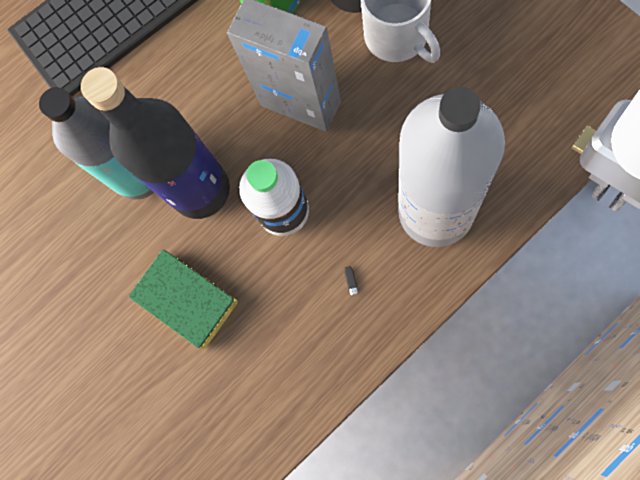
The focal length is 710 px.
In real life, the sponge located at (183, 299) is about 109 mm long.
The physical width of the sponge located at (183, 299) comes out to 69 mm.
